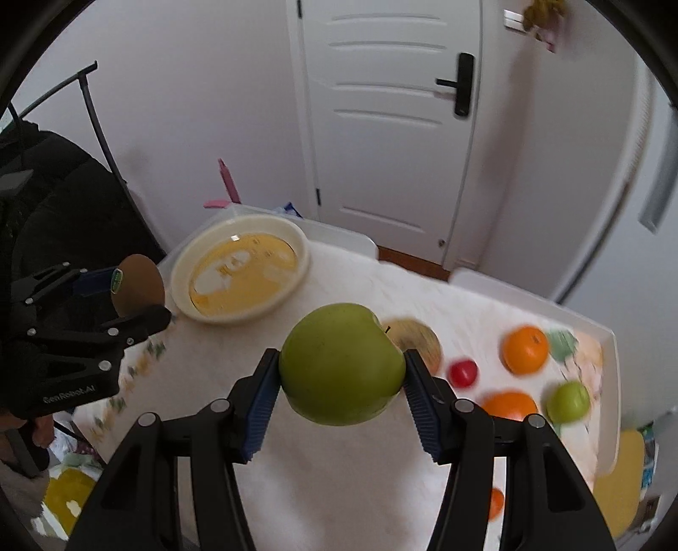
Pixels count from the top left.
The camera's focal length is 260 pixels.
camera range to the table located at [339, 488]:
179 mm
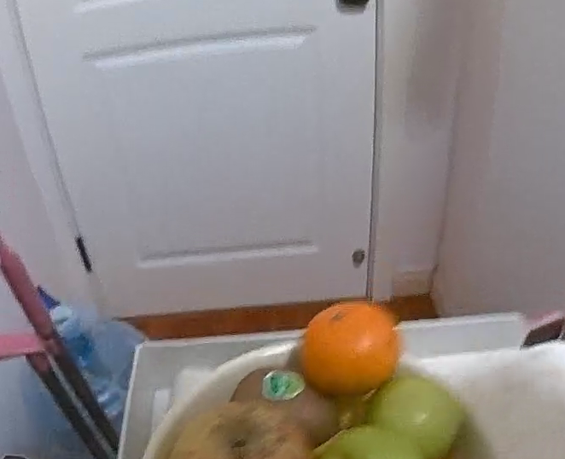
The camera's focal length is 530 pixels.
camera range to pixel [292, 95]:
1138 mm
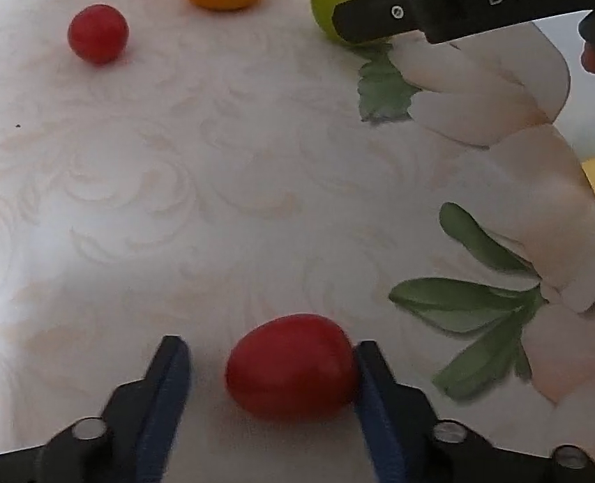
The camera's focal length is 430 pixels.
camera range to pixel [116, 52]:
186 mm
